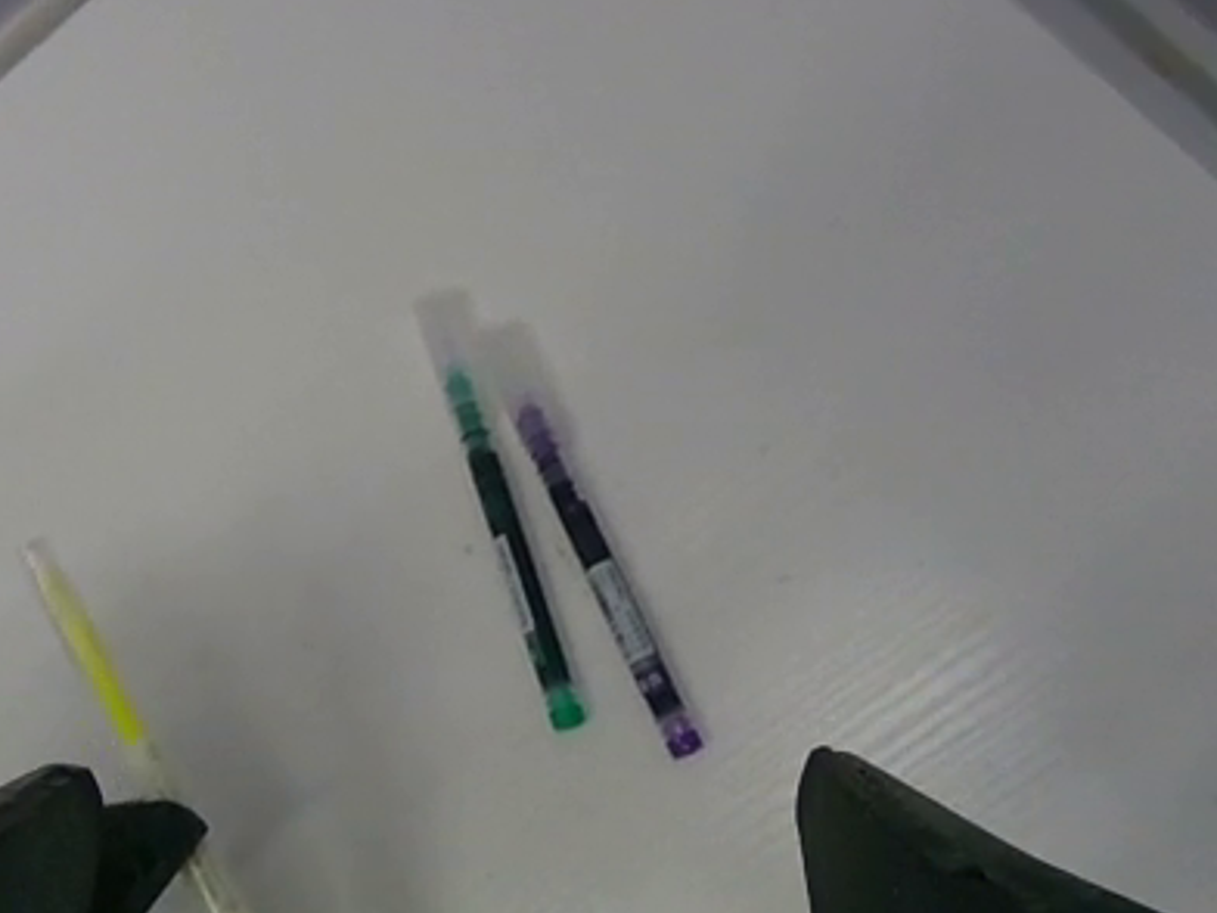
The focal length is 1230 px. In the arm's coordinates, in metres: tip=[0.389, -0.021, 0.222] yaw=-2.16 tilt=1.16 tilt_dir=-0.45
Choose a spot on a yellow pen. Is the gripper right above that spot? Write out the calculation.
Yellow pen: pixel (72, 622)
Where the gripper would land: (693, 881)
Gap right in the picture ~ -0.193 m
Gap up in the picture ~ 0.087 m
Picture right, in the arm's axes = (cos(yaw), sin(yaw)) = (cos(-2.16), sin(-2.16)) = (-0.556, -0.831)
Picture up, in the arm's axes = (-sin(yaw), cos(yaw)) = (0.831, -0.556)
Move = gap right * picture right + gap up * picture up = -0.193 * (-0.556, -0.831) + 0.087 * (0.831, -0.556) = (0.180, 0.112) m
Goal = tip + move = (0.389, -0.021) + (0.180, 0.112) = (0.569, 0.091) m
Distance to move = sqrt(0.180**2 + 0.112**2) = 0.212 m
Lined up (within 0.02 m)? 0.212 >= 0.02, so no
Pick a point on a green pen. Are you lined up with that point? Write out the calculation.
Green pen: pixel (439, 312)
Where the gripper would land: (693, 881)
Gap right in the picture ~ -0.068 m
Gap up in the picture ~ 0.176 m
Picture right, in the arm's axes = (cos(yaw), sin(yaw)) = (cos(-2.16), sin(-2.16)) = (-0.556, -0.831)
Picture up, in the arm's axes = (-sin(yaw), cos(yaw)) = (0.831, -0.556)
Move = gap right * picture right + gap up * picture up = -0.068 * (-0.556, -0.831) + 0.176 * (0.831, -0.556) = (0.184, -0.041) m
Goal = tip + move = (0.389, -0.021) + (0.184, -0.041) = (0.573, -0.062) m
Distance to move = sqrt(0.184**2 + (-0.041)**2) = 0.189 m
Lined up (within 0.02 m)? 0.189 >= 0.02, so no
